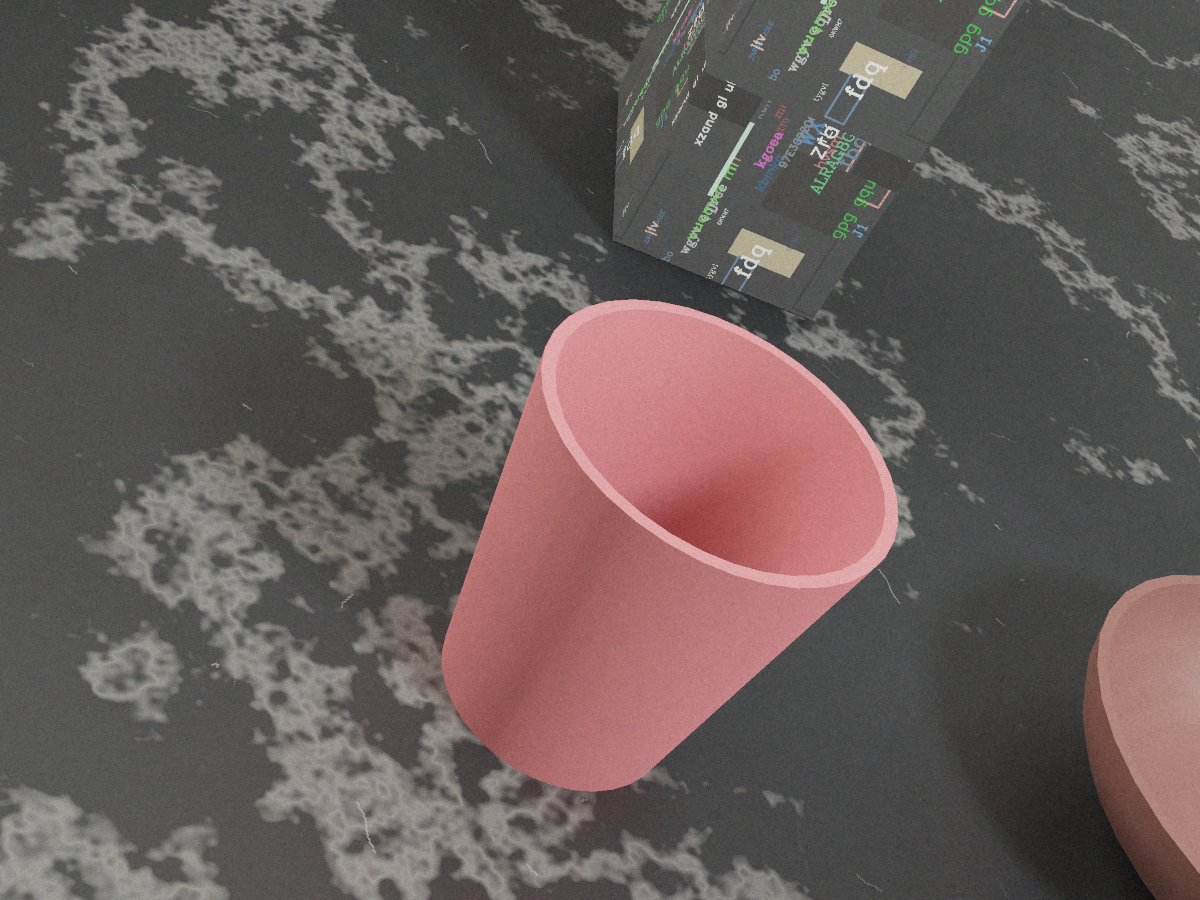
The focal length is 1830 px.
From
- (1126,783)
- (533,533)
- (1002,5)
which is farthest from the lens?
(1002,5)

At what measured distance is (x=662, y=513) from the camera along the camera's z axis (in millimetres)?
411

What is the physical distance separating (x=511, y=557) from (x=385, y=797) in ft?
0.181

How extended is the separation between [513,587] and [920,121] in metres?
0.231

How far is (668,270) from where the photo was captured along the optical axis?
556mm

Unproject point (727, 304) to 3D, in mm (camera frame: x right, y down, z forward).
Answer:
(39, -44, 557)

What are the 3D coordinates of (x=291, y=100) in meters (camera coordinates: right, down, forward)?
(-0.090, -0.102, 0.533)

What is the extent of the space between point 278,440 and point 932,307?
26.7 centimetres

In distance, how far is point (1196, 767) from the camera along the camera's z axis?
48.5cm

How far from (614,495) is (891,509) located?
66mm

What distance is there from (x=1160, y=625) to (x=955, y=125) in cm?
30.1

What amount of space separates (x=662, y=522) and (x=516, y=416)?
74 mm

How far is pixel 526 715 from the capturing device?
374 millimetres

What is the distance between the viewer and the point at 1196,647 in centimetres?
49.6

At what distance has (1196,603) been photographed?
19.34 inches

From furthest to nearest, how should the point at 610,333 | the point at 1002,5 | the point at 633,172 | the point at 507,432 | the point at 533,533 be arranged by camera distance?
the point at 633,172 → the point at 1002,5 → the point at 507,432 → the point at 610,333 → the point at 533,533

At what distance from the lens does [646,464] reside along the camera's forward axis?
1.332 feet

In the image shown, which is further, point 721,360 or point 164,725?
point 721,360

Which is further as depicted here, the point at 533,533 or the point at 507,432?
the point at 507,432

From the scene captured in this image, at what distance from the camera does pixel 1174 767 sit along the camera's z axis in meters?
0.480

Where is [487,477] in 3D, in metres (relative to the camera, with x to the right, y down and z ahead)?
(-0.028, 0.007, 0.450)

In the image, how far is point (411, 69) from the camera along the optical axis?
57.6 cm

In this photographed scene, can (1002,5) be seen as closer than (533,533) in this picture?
No
